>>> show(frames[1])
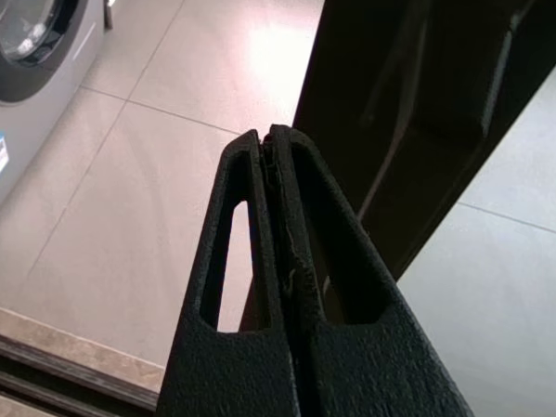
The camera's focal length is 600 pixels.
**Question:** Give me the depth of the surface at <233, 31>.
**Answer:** 1.81m

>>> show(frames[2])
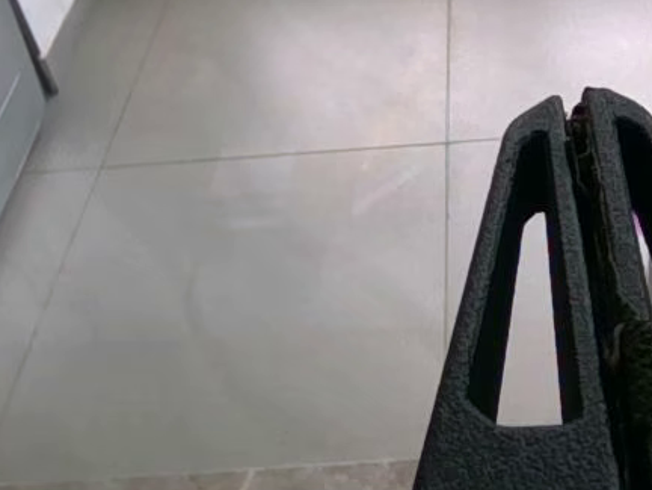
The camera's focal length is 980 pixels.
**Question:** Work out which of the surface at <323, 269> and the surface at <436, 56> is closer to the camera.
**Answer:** the surface at <323, 269>

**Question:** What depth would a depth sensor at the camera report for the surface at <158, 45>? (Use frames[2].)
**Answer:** 2.12m

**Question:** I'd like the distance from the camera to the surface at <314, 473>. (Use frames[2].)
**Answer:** 1.31m

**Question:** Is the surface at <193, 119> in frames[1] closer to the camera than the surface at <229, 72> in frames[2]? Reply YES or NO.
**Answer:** YES

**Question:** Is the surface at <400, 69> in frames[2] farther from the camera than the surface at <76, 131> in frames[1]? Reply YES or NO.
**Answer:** YES

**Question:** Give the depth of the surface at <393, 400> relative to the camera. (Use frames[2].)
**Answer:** 1.48m

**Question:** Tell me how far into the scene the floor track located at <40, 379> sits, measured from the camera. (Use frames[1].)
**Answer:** 1.19m

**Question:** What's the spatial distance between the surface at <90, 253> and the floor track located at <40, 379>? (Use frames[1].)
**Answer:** 0.32m

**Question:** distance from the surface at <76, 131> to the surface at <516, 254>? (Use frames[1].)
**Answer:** 1.20m

